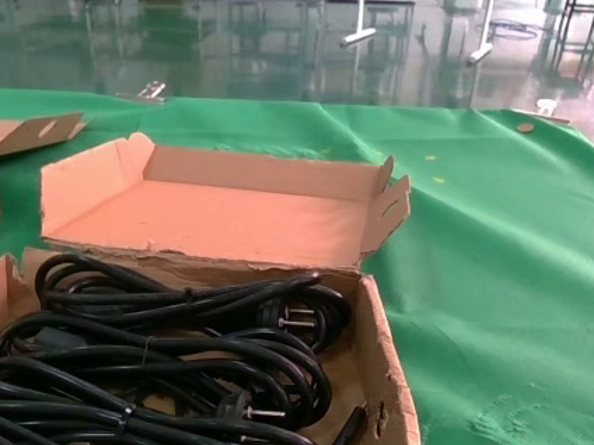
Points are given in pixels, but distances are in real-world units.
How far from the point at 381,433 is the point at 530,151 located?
43.6 cm

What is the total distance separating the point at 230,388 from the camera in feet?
0.925

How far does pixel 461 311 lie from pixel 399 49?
10.291ft

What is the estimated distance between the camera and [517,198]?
1.666ft

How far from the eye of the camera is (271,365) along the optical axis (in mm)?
284

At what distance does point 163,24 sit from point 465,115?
3.409 m

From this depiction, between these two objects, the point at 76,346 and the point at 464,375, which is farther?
the point at 464,375

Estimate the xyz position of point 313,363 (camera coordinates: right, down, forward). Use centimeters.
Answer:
(0.8, 7.4, 28.9)

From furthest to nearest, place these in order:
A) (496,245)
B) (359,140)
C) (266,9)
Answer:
(266,9)
(359,140)
(496,245)

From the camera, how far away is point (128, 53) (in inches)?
125.37

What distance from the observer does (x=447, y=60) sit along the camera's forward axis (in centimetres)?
311.3

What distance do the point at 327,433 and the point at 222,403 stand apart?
0.058m

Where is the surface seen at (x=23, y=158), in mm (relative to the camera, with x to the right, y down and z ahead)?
(-282, -66, 550)

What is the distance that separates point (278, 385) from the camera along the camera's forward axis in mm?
278

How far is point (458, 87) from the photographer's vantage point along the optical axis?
277.3 centimetres

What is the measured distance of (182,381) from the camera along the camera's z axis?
290 millimetres

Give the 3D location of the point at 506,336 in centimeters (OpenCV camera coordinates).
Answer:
(13.2, 7.2, 35.1)

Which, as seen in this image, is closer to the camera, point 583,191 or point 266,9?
point 583,191

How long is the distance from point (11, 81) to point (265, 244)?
9.560 feet

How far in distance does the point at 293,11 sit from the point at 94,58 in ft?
4.920

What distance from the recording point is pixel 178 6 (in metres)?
4.081

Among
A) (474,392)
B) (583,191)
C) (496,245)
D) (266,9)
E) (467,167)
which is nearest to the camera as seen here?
(474,392)

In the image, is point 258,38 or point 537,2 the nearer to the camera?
point 258,38
